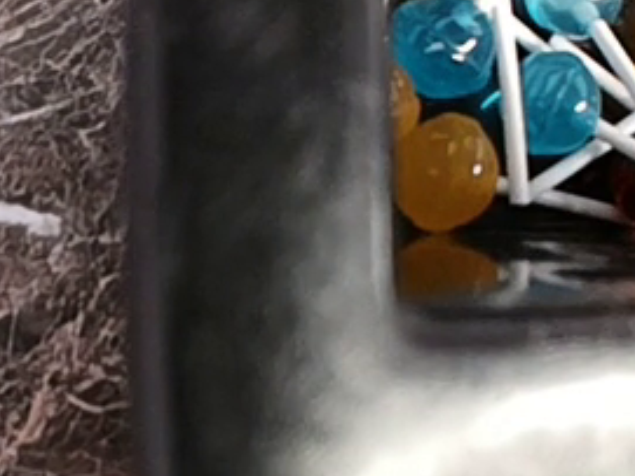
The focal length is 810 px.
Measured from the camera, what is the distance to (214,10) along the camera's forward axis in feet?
0.124

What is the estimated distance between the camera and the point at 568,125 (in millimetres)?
103

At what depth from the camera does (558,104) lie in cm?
10.3

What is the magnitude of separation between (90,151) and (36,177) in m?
0.012

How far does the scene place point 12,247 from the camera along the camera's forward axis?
151mm

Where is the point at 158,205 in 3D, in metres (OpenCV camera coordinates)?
(-0.008, -0.002, 0.038)

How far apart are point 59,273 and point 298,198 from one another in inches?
4.95

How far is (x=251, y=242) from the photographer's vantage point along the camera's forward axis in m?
0.038

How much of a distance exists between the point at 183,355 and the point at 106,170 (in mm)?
127

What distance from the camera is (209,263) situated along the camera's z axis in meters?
0.037

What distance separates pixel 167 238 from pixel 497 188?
73 millimetres

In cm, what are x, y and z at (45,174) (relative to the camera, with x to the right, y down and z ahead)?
(-5.4, -1.3, 15.4)

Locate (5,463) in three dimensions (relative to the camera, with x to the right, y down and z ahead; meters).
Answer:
(-0.061, 0.044, 0.146)

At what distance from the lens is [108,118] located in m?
0.159

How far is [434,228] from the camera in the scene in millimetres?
101

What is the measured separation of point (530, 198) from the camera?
10.4 centimetres

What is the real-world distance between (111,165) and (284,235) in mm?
128
